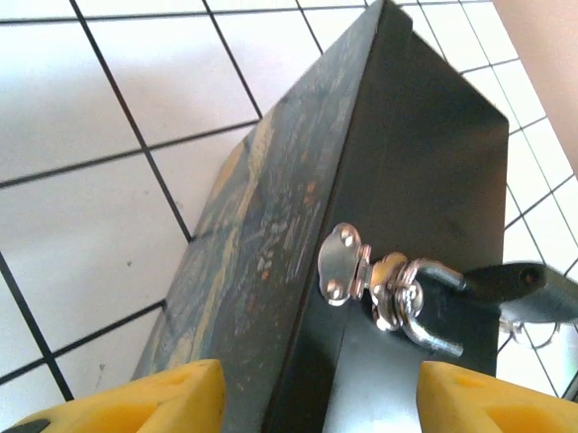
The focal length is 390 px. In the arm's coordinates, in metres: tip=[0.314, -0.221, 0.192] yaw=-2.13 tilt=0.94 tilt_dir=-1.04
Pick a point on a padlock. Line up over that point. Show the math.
Padlock: at (539, 289)
Going straight down, the gripper lands at: (310, 379)
Gap right in the image ≈ 0.059 m
Gap up in the image ≈ 0.024 m
Image right, in the arm's axes = (cos(yaw), sin(yaw)) = (cos(-2.13), sin(-2.13)) = (-0.531, -0.848)
Image up, in the arm's axes = (-sin(yaw), cos(yaw)) = (0.848, -0.531)
Move = gap right · image right + gap up · image up = 0.059 · (-0.531, -0.848) + 0.024 · (0.848, -0.531) = (-0.011, -0.063) m
Goal = tip + move = (0.314, -0.221) + (-0.011, -0.063) = (0.303, -0.284) m
Length of the move = √((-0.011)² + (-0.063)²) = 0.064 m
Lined up to begin with (within 0.02 m)? 0.064 ≥ 0.02, so no
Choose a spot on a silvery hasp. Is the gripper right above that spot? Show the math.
Silvery hasp: at (341, 263)
Going straight down, the gripper lands at: (310, 379)
Gap right in the image ≈ 0.008 m
Gap up in the image ≈ 0.030 m
Image right, in the arm's axes = (cos(yaw), sin(yaw)) = (cos(-2.13), sin(-2.13)) = (-0.531, -0.848)
Image up, in the arm's axes = (-sin(yaw), cos(yaw)) = (0.848, -0.531)
Move = gap right · image right + gap up · image up = 0.008 · (-0.531, -0.848) + 0.030 · (0.848, -0.531) = (0.021, -0.023) m
Goal = tip + move = (0.314, -0.221) + (0.021, -0.023) = (0.335, -0.244) m
Length of the move = √(0.021² + (-0.023)²) = 0.031 m
Lined up (within 0.02 m)? 0.031 ≥ 0.02, so no
